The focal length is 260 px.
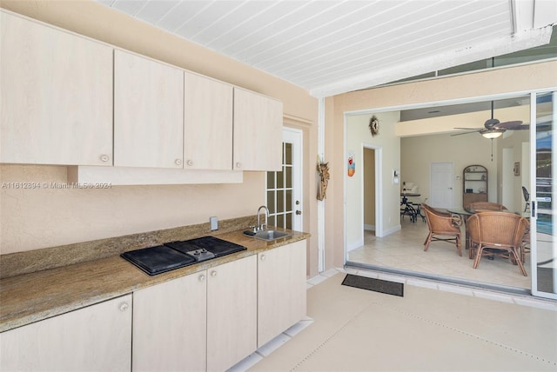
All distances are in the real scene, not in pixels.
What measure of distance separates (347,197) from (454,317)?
2.52 meters

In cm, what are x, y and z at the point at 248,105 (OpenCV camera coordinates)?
(-27, -73, 238)

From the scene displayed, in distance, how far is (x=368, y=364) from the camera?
2051mm

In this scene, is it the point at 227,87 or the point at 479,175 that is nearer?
the point at 227,87

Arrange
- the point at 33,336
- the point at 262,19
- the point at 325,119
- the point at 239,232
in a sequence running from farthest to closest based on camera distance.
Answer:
the point at 325,119 > the point at 239,232 > the point at 262,19 > the point at 33,336

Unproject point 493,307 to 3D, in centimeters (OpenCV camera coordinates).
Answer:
(240, 136, 295)

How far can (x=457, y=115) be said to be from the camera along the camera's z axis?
22.3 ft

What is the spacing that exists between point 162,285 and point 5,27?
4.89ft

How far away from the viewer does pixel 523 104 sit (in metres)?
5.94

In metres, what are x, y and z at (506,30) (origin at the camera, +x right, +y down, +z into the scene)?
(1.89, -1.29, 2.18)

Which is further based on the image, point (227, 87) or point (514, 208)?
point (514, 208)

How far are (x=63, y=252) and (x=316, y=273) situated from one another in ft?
9.98

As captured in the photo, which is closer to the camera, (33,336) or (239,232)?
(33,336)

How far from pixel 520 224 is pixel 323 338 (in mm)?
3465

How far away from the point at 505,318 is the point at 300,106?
3.28 meters

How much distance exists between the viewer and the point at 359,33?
2.18 metres

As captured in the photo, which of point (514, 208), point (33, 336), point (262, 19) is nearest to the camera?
point (33, 336)

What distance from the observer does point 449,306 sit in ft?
9.76

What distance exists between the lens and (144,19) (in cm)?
201

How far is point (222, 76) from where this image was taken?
101 inches

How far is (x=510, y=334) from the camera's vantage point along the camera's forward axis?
95.8 inches

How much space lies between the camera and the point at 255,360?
2.12m

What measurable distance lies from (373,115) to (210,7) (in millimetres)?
4551
